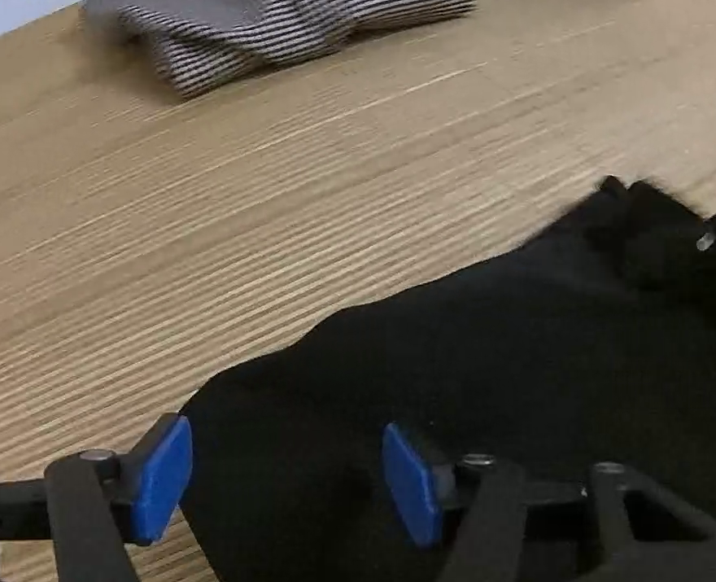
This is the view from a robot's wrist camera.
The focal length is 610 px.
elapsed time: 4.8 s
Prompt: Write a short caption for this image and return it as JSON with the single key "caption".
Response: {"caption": "Gripper fingers over dark fabric on a wooden surface"}

Prompt: Given 20 cm, is the tabletop near 56,260 nearer the camera than that?
Response: No.

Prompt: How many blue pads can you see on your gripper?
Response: There are two blue pads on the gripper.

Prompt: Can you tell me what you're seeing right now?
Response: I see my gripper with blue-tipped fingers at a piece of black cloth on a light wood-grain surface, with a folded striped cloth farther back.

Prompt: what depth is the spot at 290,251 at
Measure in cm.
Response: About 30.5 cm.

Prompt: the depth at the spot at 220,43 (cm)?
Response: About 40.1 cm.

Prompt: How much distance lies between the tabletop near 56,260 and the spot at 408,478, point to point (cm)?
Response: About 27.8 cm.

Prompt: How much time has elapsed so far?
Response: So far, 4.8 seconds have elapsed.

